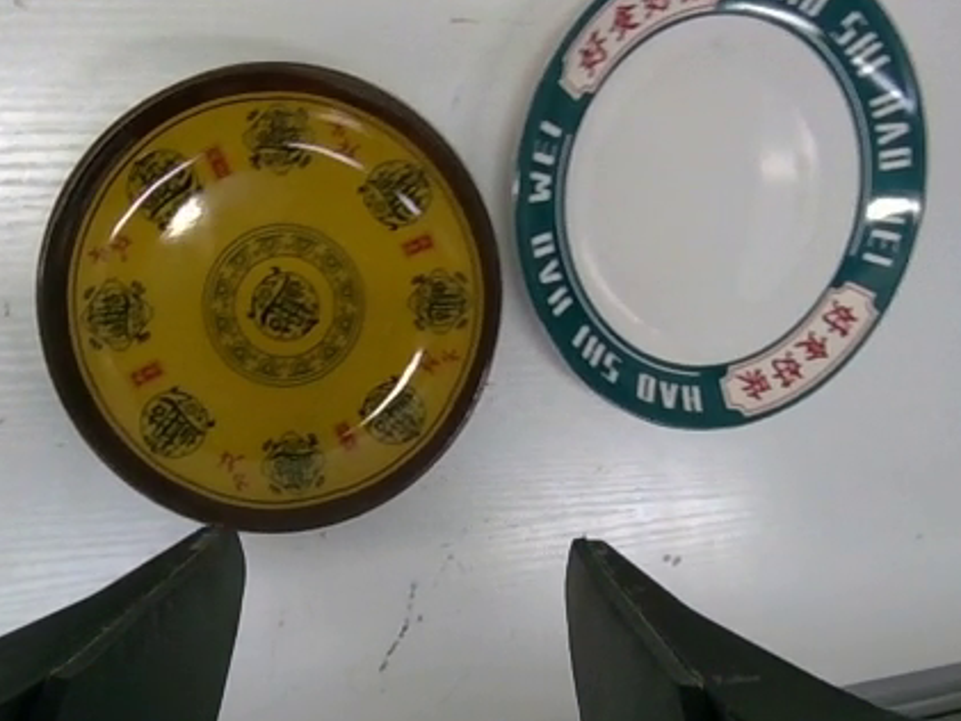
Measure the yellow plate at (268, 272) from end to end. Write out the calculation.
Actual size ≈ 15.0 cm
Edge pixels: (269, 65), (269, 530)
Size in pixels = 530 - 65 = 465 px
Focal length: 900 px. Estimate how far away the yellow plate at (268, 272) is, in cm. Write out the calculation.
Distance = focal length * actual size / size in pixels = 900 * 15.0 / 465 = 29.0 cm
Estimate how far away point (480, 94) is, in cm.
31.3
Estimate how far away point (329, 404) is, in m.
0.316
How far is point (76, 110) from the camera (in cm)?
27.8
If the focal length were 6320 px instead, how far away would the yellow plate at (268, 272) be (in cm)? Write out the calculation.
Distance = focal length * actual size / size in pixels = 6320 * 15.0 / 465 = 203.9 cm
